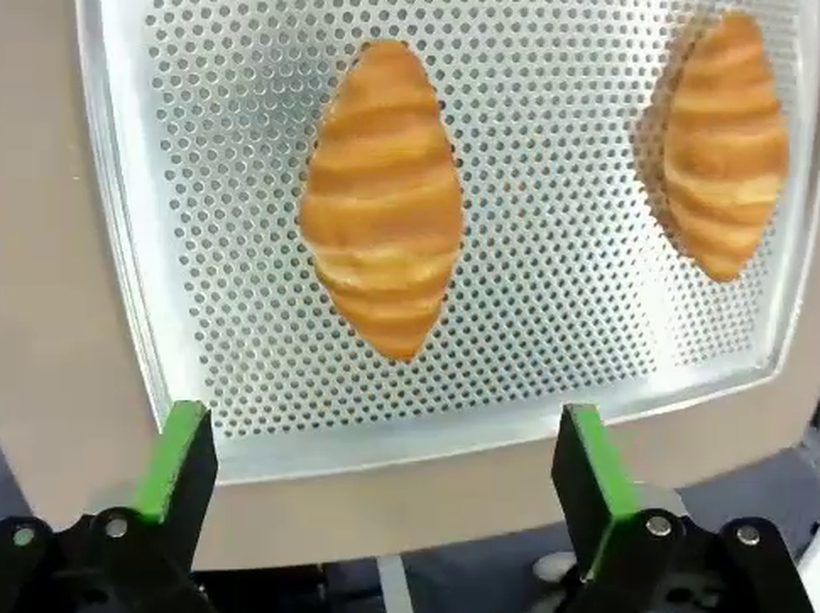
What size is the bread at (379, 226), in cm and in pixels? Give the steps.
Physical size ≈ 12.2 cm
Edges: (360, 331), (412, 55)
Apparent size = √((412 - 360)² + (331 - 55)²) = 281 px
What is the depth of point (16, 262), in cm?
26.8
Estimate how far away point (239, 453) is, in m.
0.326
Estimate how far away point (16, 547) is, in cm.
7.6
